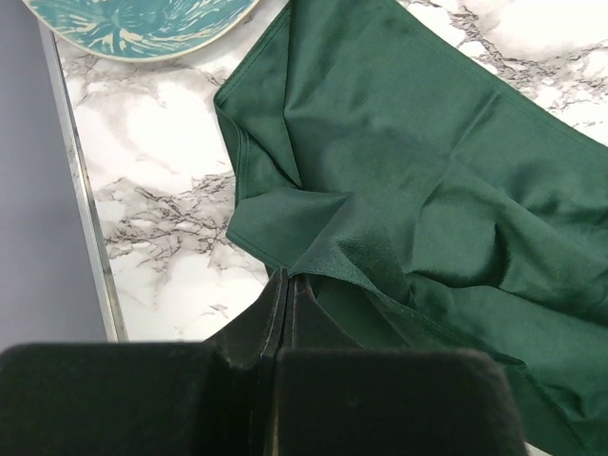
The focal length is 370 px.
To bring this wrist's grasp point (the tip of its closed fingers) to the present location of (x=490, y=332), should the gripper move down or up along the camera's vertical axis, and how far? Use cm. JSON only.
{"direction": "down", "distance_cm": 5.6}

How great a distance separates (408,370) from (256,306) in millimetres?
76

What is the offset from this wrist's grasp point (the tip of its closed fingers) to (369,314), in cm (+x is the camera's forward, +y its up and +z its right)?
(11.4, -3.9, 5.1)

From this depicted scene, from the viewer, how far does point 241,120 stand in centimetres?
27.5

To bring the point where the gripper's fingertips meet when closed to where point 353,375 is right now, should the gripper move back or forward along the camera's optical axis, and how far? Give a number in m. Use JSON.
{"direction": "back", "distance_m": 0.118}

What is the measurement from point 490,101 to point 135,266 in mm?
299

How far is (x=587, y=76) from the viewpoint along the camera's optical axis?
24.9 centimetres

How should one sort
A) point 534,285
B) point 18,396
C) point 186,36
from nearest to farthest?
1. point 18,396
2. point 186,36
3. point 534,285

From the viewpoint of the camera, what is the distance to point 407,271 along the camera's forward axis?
0.278 metres

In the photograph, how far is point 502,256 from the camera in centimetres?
27.4

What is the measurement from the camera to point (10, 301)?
0.263 metres

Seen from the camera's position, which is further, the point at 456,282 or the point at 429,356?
the point at 456,282

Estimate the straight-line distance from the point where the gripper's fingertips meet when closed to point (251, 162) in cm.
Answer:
15.7

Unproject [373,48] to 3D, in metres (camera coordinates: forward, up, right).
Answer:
(0.260, 0.129, 0.047)

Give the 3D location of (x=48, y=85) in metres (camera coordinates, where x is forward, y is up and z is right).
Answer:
(0.296, 0.118, -0.207)

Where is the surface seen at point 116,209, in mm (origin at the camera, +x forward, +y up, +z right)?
(299, 19, -154)

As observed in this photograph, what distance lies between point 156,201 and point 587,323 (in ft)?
1.110

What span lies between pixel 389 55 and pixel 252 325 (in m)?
0.236

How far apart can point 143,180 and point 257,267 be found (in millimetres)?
113

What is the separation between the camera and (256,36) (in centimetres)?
26.6

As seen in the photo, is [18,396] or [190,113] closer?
[18,396]

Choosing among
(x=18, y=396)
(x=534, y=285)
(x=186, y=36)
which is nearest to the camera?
(x=18, y=396)

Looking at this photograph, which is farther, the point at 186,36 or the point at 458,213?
the point at 458,213

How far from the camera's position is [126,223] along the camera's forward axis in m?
0.300

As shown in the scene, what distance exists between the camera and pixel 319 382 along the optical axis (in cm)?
3.1

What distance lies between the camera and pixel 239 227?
288 millimetres

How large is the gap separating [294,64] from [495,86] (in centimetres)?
14.0
